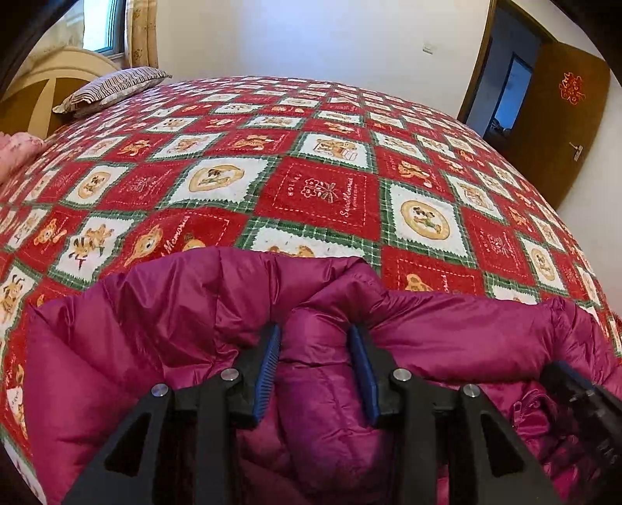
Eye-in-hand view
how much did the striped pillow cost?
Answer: can't tell from the photo
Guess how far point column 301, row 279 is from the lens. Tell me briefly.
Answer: Looks like 0.112 metres.
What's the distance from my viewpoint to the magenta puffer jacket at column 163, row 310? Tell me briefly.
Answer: The depth is 0.089 metres.
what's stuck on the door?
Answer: a red paper-cut style decoration
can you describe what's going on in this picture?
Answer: black gripper jaws are holding a shiny purple-pink puffy garment in front of a bed with a red and white patchwork-style cover, with an open wooden door in the background.
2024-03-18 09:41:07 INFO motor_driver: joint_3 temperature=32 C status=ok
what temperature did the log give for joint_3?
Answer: the log gives 32 C for joint_3.
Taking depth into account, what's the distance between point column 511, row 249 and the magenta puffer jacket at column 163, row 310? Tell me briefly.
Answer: Approximately 0.302 metres.
